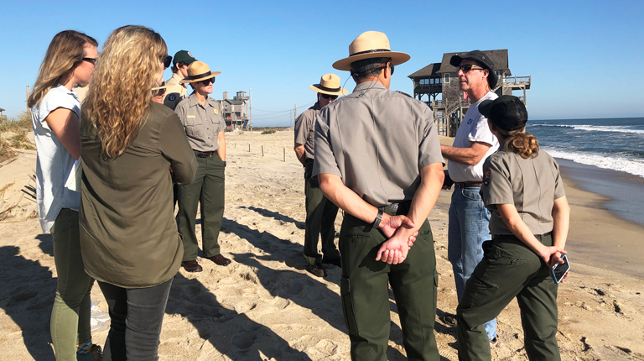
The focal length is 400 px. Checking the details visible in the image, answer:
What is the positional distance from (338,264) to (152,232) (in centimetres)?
308

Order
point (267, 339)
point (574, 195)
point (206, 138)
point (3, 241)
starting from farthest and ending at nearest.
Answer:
1. point (574, 195)
2. point (3, 241)
3. point (206, 138)
4. point (267, 339)

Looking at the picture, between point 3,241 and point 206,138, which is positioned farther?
point 3,241

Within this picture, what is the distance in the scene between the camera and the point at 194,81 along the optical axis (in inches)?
171

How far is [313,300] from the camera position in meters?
3.66

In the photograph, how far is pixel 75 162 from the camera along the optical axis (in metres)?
1.97

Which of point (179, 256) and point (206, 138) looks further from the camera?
point (206, 138)

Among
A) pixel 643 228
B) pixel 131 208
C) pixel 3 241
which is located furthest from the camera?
pixel 643 228

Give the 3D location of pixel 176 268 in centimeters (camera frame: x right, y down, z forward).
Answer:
(-69, 42, 192)

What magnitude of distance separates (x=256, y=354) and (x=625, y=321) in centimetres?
297

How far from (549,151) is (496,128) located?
28145 mm

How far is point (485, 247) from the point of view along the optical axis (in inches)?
88.1

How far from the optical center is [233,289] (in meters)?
3.88

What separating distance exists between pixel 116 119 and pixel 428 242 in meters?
1.47

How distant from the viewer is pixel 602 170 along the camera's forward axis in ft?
54.5

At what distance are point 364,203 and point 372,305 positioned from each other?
49 cm

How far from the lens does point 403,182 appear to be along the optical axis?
192cm

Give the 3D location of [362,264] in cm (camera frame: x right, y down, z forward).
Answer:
(19, 40, 191)

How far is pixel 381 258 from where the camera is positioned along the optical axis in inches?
72.9

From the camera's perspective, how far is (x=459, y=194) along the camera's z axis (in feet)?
9.68

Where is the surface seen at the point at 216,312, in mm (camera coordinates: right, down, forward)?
(-883, 1108, 3387)

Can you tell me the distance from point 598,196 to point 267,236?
31.5 feet
